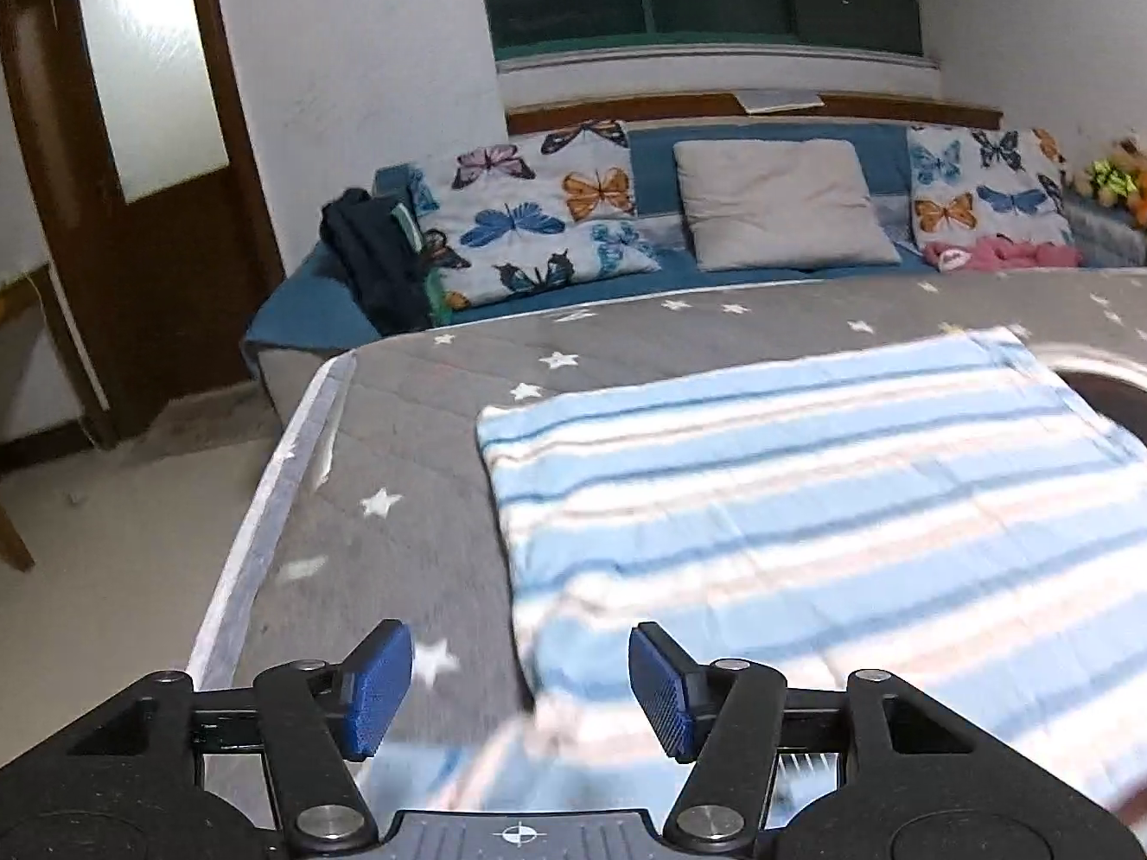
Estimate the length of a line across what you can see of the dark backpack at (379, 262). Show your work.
Real span ≈ 14.1 cm
Edge pixels: (347, 275), (412, 249)
Span in pixels = √((412 − 347)² + (275 − 249)²) = 70 px
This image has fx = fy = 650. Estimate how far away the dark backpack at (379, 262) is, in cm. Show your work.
Distance = focal length × real span ÷ span in pixels = 650 × 14.1 ÷ 70 = 130.9 cm
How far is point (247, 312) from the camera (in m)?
2.202
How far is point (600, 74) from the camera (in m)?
2.080
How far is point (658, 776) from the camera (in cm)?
18.3
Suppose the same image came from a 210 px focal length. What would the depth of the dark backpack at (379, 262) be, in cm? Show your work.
Distance = focal length × real span ÷ span in pixels = 210 × 14.1 ÷ 70 = 42.3 cm
